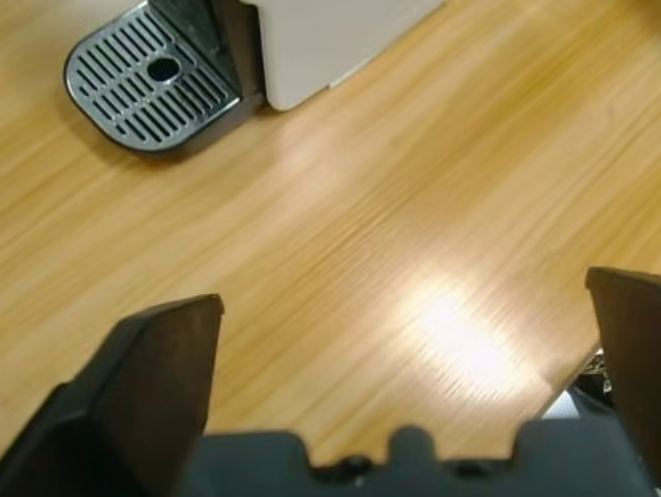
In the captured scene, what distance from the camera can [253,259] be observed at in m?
0.320

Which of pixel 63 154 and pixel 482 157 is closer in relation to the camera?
pixel 63 154

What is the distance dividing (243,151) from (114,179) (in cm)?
8.1

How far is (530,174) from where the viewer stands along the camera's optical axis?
1.178 feet

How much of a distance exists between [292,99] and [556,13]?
0.239 metres

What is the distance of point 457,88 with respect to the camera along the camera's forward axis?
37.4cm

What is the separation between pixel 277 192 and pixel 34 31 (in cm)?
18.1

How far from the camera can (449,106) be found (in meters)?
0.369

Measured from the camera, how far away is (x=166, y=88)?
1.048ft

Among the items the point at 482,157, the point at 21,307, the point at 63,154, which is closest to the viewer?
the point at 21,307

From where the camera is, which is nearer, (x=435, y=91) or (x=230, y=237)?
(x=230, y=237)

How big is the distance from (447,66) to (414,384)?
9.48 inches

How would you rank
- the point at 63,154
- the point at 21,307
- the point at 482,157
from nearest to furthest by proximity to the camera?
1. the point at 21,307
2. the point at 63,154
3. the point at 482,157

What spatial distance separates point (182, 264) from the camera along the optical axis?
31.5cm

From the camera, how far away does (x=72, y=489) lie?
0.074 meters

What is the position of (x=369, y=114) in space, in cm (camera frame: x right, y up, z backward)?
(2.9, 9.4, -36.0)

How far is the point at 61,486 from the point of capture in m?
0.072

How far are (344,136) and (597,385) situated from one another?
0.806 ft

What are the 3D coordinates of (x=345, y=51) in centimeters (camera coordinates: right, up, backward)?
(1.2, 12.7, -34.0)

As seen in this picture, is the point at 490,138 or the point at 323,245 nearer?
the point at 323,245

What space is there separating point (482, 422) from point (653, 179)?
0.247 m

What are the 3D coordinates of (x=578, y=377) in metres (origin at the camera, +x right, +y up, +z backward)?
(0.171, -0.087, -0.300)

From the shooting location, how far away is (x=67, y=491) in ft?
0.238
